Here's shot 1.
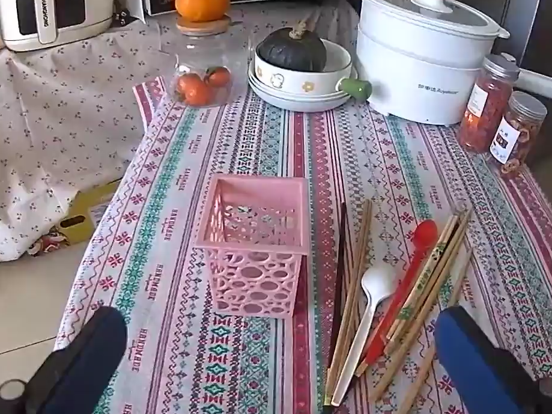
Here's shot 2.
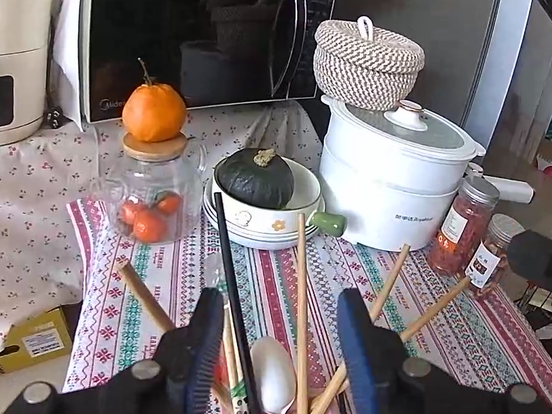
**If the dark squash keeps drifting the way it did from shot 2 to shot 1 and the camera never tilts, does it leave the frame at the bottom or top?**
top

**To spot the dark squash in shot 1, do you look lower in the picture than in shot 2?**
no

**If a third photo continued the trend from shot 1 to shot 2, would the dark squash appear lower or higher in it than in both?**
lower

